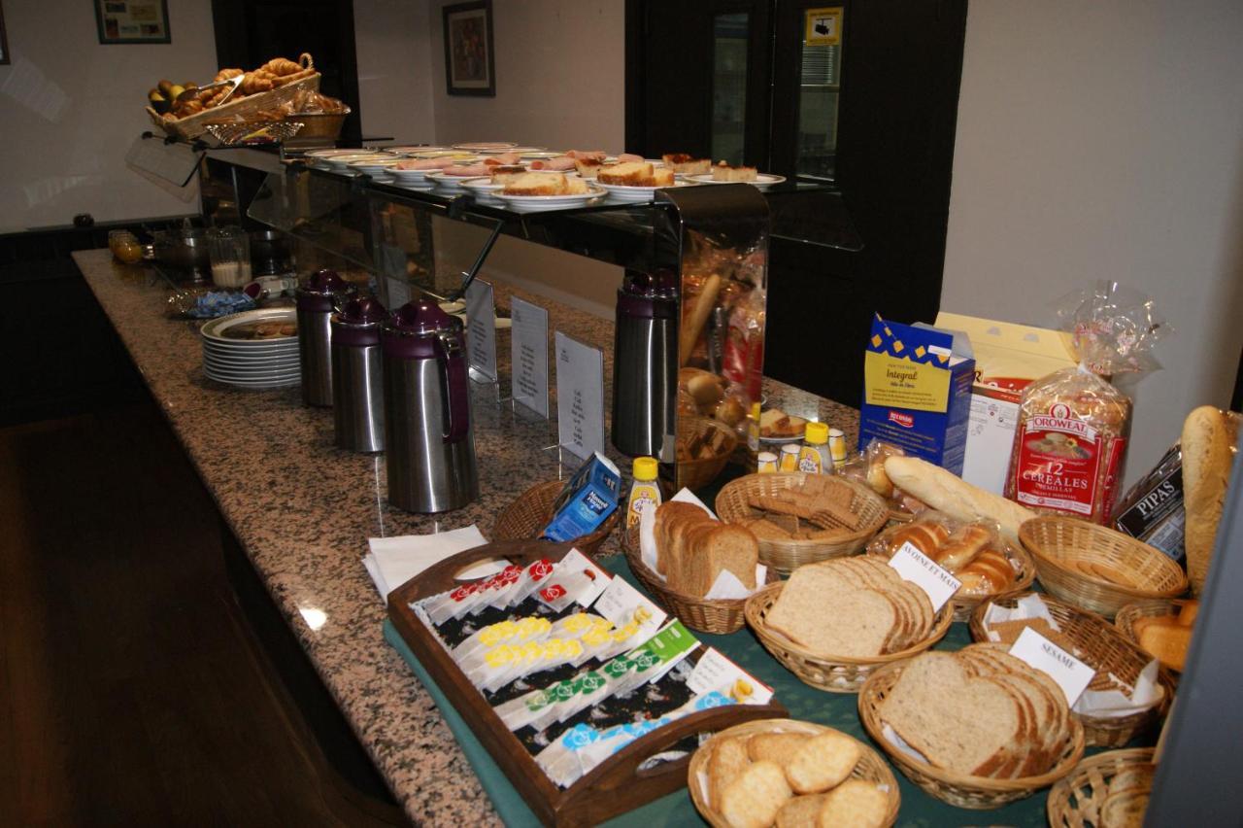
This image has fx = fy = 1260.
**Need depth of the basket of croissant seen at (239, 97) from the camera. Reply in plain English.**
It's 9.3 feet away.

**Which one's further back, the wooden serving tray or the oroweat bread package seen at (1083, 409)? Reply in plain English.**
The oroweat bread package lies farther out.

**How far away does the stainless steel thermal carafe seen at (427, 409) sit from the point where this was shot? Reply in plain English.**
Approximately 5.7 feet.

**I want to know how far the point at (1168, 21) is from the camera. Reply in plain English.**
The depth is 8.5 feet.

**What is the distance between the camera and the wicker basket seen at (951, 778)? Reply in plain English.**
Depth: 3.8 feet.

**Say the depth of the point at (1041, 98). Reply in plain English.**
That's 9.5 feet.

